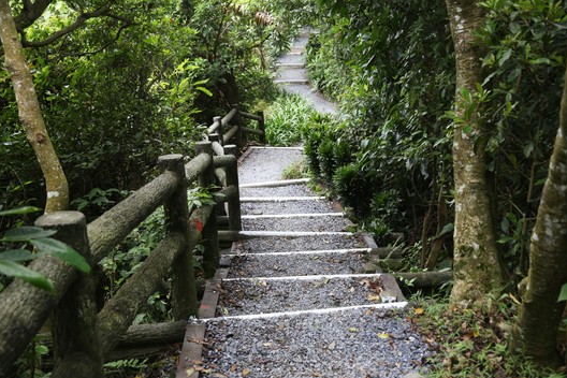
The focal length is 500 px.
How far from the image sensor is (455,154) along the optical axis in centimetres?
317

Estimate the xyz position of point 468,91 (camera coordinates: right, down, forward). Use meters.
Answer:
(1.05, -0.55, 2.84)

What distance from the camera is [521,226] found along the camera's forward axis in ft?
9.78

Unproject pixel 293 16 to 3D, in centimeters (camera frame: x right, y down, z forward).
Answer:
(18, -305, 890)

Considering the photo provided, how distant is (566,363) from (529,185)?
103 centimetres

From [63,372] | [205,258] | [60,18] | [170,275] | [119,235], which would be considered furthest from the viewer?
[60,18]

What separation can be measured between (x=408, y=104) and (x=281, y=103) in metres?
10.9

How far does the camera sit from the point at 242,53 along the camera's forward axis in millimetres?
11121

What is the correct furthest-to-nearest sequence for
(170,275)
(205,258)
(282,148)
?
(282,148), (205,258), (170,275)

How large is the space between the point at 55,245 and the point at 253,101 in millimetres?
12044

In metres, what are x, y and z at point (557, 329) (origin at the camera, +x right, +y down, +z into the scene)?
(1.31, 0.67, 2.38)

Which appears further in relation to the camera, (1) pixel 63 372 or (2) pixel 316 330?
(2) pixel 316 330

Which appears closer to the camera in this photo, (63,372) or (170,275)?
(63,372)

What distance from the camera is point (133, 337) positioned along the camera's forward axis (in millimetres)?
3026

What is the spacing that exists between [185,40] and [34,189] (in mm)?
3303

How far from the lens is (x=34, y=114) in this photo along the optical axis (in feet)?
11.2

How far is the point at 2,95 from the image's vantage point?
178 inches

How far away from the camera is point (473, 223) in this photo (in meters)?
3.12

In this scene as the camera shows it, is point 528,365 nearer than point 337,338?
Yes

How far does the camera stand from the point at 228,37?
10892 mm

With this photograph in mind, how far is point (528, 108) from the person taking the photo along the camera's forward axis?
2.82 metres

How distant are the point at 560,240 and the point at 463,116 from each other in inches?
37.4

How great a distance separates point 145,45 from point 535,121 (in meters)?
3.83
